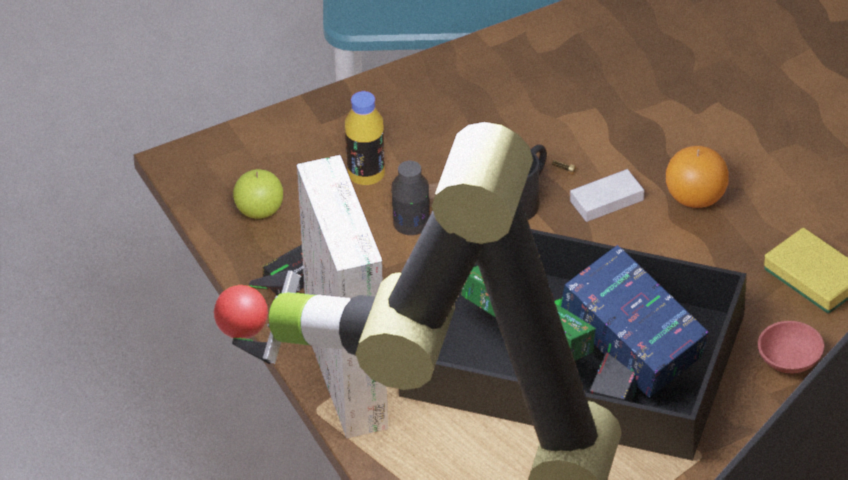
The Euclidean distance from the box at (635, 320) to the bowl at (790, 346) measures twenty-two centimetres.
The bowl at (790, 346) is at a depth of four hundred ninety centimetres.
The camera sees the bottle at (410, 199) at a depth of five hundred one centimetres.
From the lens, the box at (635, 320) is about four hundred eighty centimetres away.
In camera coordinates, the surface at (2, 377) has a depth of five hundred seventy-six centimetres.
